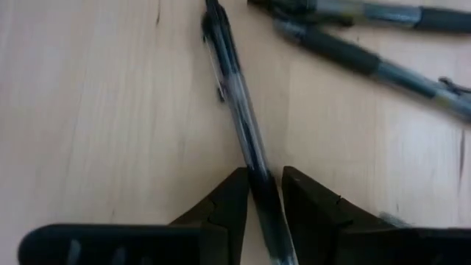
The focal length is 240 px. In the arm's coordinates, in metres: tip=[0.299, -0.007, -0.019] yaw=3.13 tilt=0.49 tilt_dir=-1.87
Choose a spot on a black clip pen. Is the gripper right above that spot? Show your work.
Black clip pen: pixel (232, 89)
Spot straight below the gripper: (259, 176)
Error right in the image ≈ -0.014 m
Error up in the image ≈ 0.036 m
Image right, in the arm's axes = (cos(yaw), sin(yaw)) = (cos(3.13), sin(3.13)) = (-1.000, 0.012)
Image up, in the arm's axes = (-sin(yaw), cos(yaw)) = (-0.012, -1.000)
Move = error right × image right + error up × image up = -0.014 × (-1.000, 0.012) + 0.036 × (-0.012, -1.000) = (0.014, -0.036) m
Goal = tip + move = (0.299, -0.007) + (0.014, -0.036) = (0.313, -0.043) m
Distance to move = √(0.014² + (-0.036)²) = 0.039 m
Lined up (within 0.02 m)? 0.039 ≥ 0.02, so no
